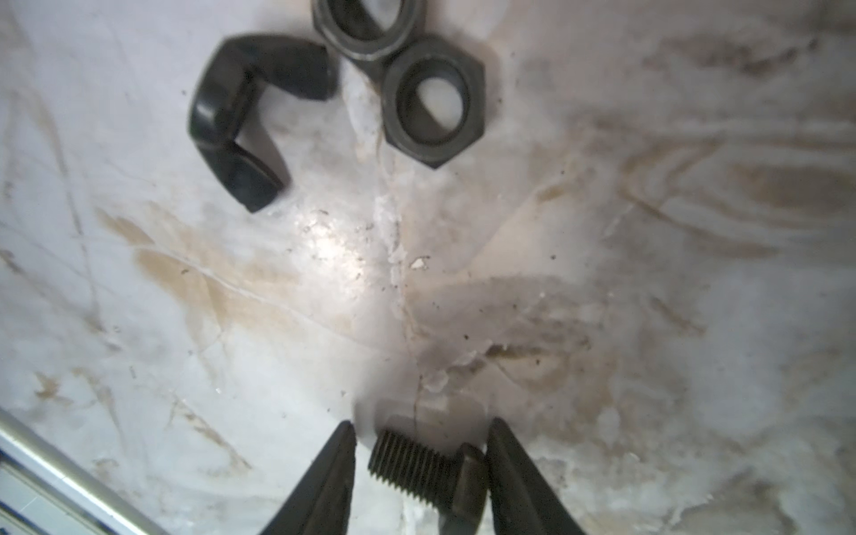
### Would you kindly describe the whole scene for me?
A pale surface with brown and grey marbling fills most of the view, with a bright reflection left of centre. Near the top are a dark wing nut and two hex nuts, one of them cut off by the top edge. At the bottom, a dark threaded piece sits between two gripper fingers, and a metallic edge runs across the lower left corner.

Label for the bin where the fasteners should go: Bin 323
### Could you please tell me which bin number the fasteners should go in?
The fasteners should go in bin 323.

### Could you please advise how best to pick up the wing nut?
Gently grip one of its wings.

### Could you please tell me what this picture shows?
It shows a few dark metal fasteners on a pale, marbled surface, with a threaded piece between two dark gripper fingers at the bottom.

